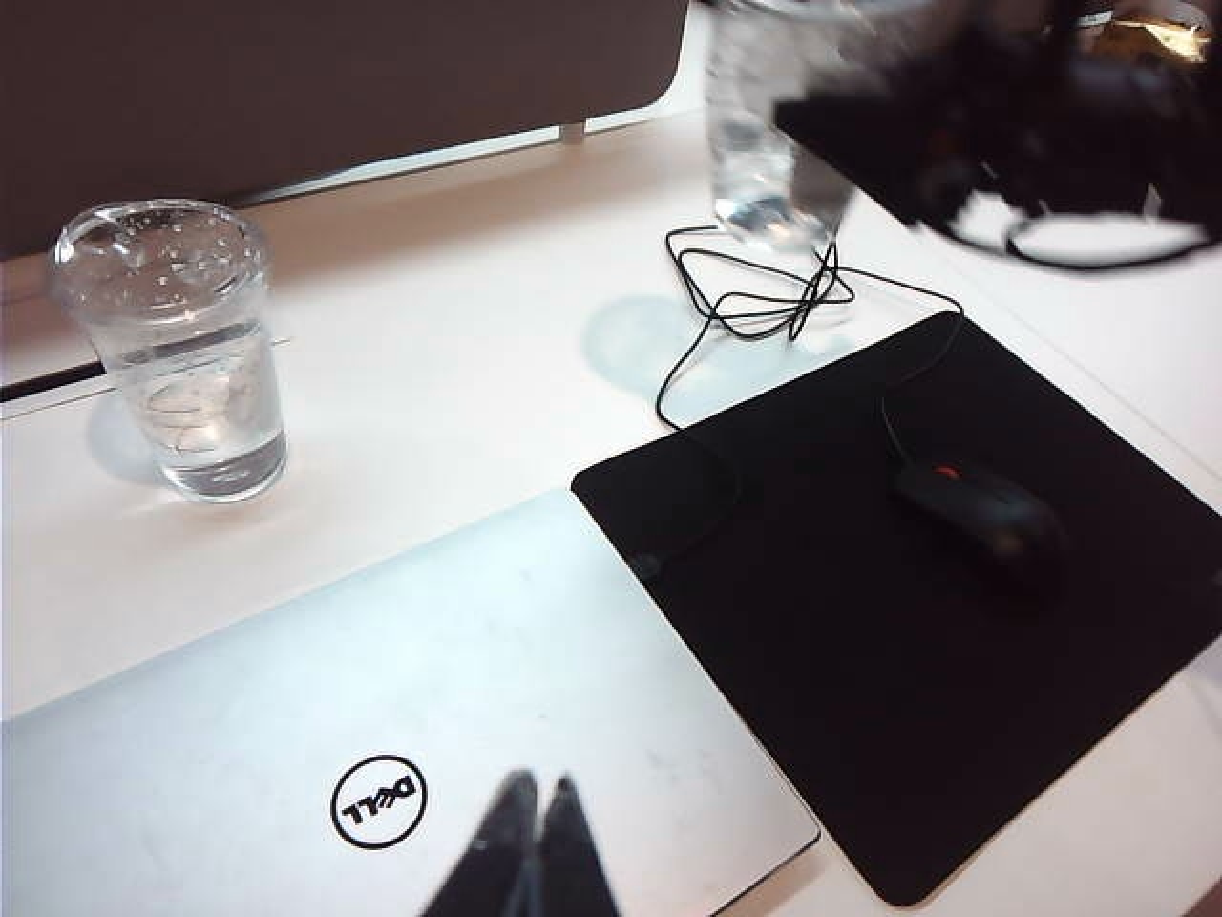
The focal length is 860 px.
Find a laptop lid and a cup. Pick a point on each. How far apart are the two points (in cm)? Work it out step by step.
Laptop lid: at (231, 725), depth ≈ 39.5 cm
Cup: at (757, 115), depth ≈ 38.9 cm
Offset across the image ≈ 36.3 cm
Depth offset = 39.5 − 38.9 = 0.6 cm
Distance = √(offset across the image² + depth offset²) = √(36.3² + 0.6²) = 36.3 cm
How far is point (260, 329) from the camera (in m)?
0.433
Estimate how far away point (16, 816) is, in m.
0.359
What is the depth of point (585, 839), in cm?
38.1
